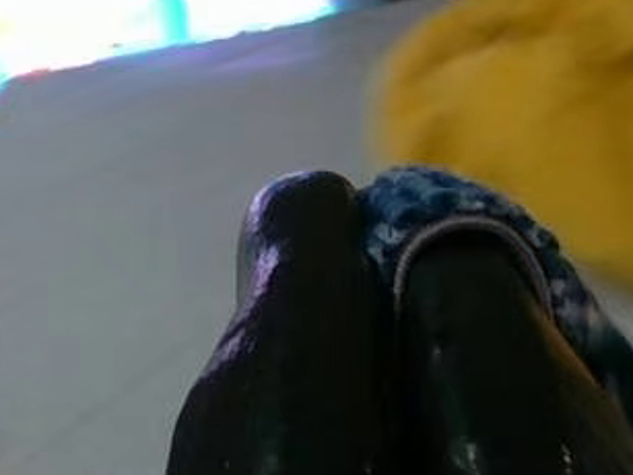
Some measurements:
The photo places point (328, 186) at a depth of 8.7 cm.
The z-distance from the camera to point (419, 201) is 8.5 cm.
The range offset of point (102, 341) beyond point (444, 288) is 24.2 cm.
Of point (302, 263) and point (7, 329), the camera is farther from point (7, 329).
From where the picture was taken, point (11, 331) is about 33.6 cm away.
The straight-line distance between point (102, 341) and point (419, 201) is 25.0 cm.
